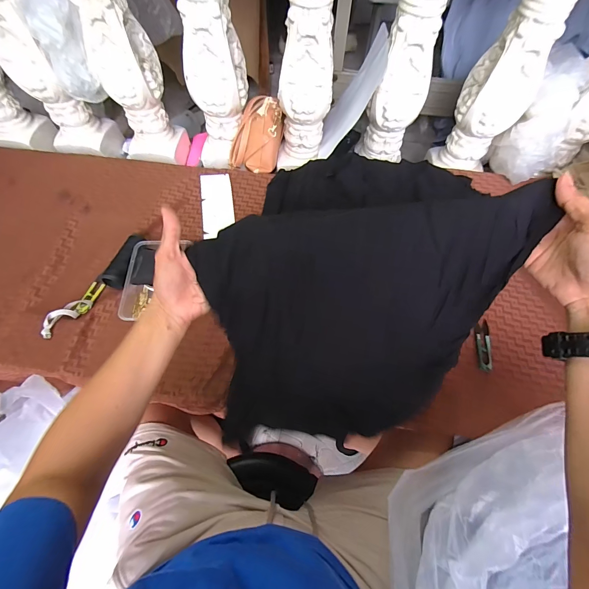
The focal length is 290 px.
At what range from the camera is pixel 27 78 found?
0.654 m

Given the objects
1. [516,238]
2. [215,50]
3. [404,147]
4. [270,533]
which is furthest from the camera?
[404,147]

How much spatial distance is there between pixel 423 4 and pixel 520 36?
7.50 inches

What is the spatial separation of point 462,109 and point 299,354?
66.7 cm

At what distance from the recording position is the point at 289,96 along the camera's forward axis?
640mm

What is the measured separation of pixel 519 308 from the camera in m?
0.583

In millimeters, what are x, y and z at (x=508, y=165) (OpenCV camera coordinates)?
(492, -297, 675)

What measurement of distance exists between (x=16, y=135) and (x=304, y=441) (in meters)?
1.269

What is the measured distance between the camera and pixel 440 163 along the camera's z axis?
0.773 m

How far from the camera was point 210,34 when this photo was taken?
568 mm

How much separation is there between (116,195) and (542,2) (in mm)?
887

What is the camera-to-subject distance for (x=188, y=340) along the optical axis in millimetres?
540

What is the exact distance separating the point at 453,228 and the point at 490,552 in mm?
383

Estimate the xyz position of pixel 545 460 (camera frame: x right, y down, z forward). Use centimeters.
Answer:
(30.4, 20.2, 35.6)

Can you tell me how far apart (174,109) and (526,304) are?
1.368 meters

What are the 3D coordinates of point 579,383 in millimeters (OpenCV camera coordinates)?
(265, 82, 273)

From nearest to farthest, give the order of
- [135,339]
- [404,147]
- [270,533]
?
[135,339] → [270,533] → [404,147]

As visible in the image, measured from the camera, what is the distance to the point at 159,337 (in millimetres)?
360

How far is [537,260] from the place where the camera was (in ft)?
1.051

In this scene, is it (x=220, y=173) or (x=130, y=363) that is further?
(x=220, y=173)

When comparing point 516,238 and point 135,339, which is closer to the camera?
point 516,238

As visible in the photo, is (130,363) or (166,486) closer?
(130,363)

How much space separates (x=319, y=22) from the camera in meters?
0.545
